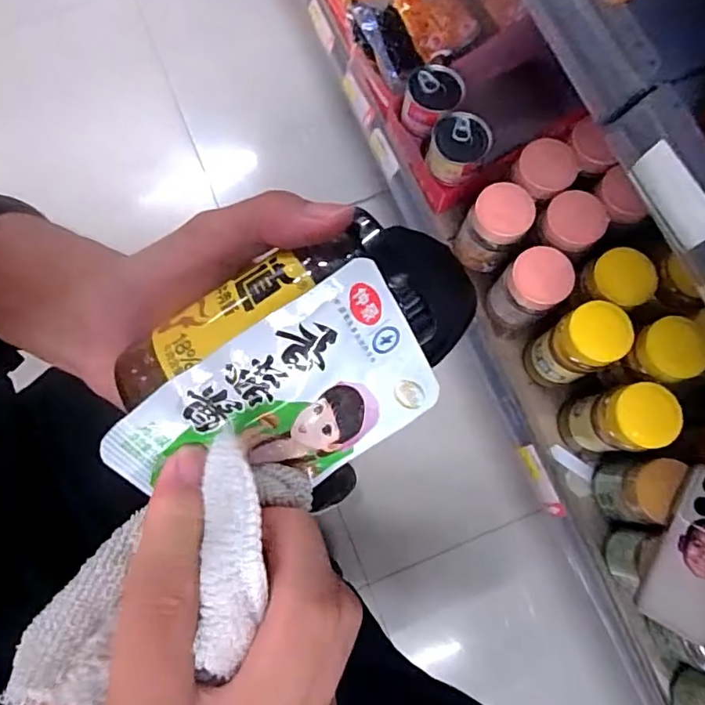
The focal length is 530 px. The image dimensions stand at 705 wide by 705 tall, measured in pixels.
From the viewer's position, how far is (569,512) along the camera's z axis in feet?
2.236

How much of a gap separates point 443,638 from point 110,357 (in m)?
0.763

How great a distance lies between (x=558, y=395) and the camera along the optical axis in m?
0.707

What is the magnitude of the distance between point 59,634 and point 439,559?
791mm

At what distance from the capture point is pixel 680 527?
1.843 feet

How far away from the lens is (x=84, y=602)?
0.142 m

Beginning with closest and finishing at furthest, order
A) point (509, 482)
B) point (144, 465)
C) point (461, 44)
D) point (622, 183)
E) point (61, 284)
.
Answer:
point (144, 465) < point (61, 284) < point (622, 183) < point (461, 44) < point (509, 482)

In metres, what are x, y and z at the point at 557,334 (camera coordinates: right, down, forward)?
(0.239, -0.021, 0.633)

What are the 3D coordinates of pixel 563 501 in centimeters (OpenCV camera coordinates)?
(27.0, 19.1, 68.7)

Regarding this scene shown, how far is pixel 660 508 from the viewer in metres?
0.570

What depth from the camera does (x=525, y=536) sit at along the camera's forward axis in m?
0.893

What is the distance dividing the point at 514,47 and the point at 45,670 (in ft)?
2.968

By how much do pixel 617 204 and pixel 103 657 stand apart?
0.727 meters

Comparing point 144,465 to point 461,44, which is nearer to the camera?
point 144,465

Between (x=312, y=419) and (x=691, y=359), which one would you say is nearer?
(x=312, y=419)

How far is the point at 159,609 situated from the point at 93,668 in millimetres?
23

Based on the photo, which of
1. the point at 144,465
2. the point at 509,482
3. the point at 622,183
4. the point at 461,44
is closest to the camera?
the point at 144,465

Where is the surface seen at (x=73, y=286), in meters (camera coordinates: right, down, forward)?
(-0.111, -0.026, 0.209)

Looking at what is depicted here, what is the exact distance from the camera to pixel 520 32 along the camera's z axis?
77.8 cm

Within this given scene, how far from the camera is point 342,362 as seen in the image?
6.61 inches

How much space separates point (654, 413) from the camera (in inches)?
22.13

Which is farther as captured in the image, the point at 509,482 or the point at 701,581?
the point at 509,482

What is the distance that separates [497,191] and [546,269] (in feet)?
0.371
